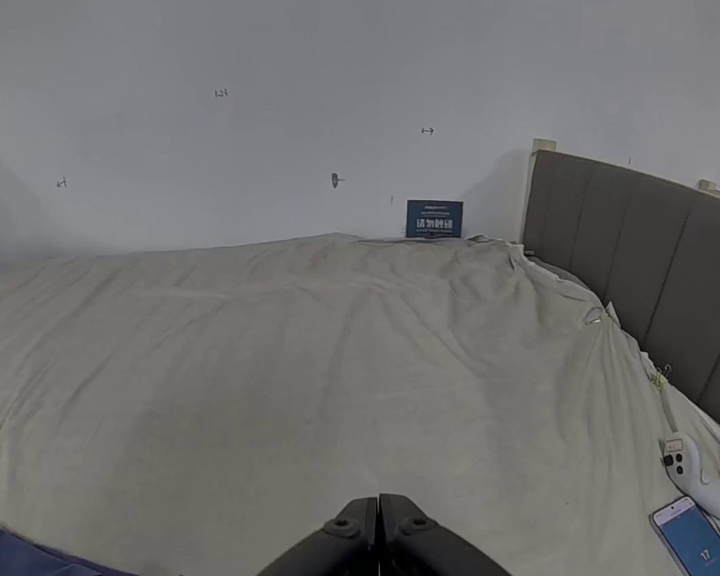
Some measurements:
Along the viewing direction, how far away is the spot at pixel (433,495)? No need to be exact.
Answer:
35 centimeters
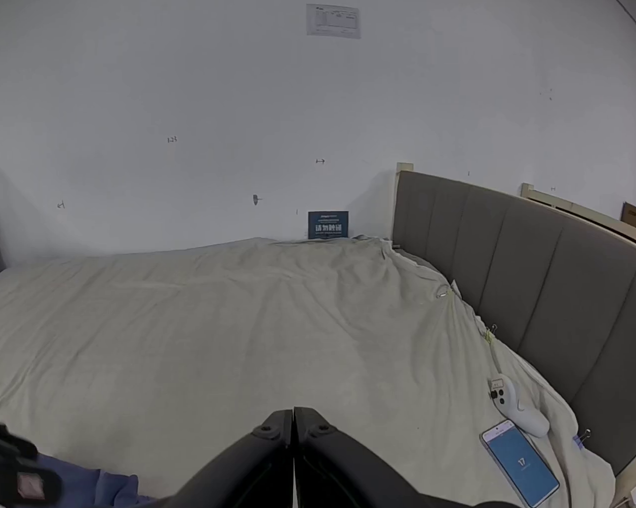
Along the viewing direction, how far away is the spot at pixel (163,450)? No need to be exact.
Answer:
29 centimeters
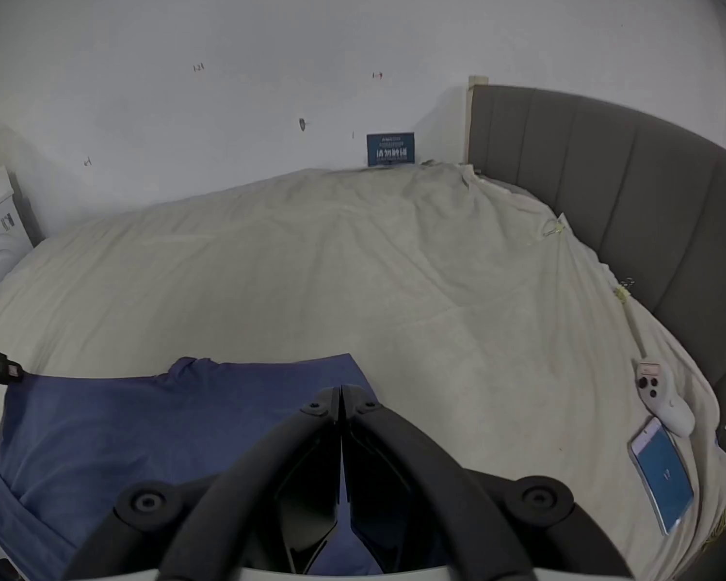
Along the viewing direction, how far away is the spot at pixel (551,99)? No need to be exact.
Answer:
41 centimeters
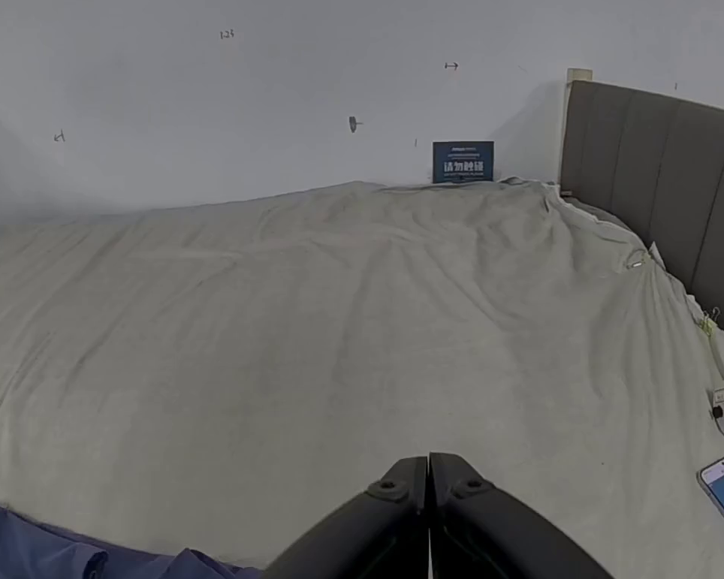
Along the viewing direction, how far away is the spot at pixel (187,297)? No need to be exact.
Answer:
69 centimeters
